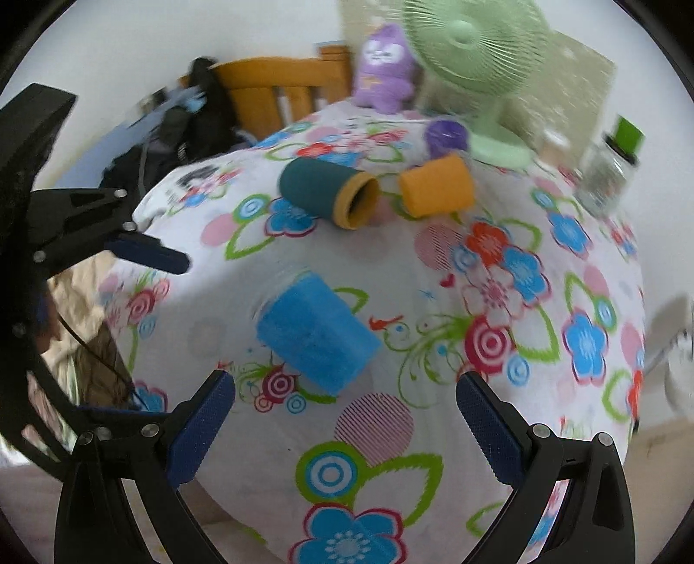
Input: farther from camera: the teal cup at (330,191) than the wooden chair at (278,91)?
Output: no
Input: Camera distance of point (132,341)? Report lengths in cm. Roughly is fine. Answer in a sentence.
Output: In camera coordinates, point (132,341) has a depth of 24 cm.
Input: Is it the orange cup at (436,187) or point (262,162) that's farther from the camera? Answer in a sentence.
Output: Given the orange cup at (436,187) and point (262,162), the farther one from the lens is point (262,162).
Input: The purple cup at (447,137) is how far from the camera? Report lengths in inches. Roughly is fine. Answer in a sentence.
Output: The camera is separated from the purple cup at (447,137) by 12 in.
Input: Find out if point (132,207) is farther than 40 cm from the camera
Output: yes
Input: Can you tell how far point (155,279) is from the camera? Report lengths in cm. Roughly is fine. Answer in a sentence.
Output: The estimated depth of point (155,279) from the camera is 28 cm.
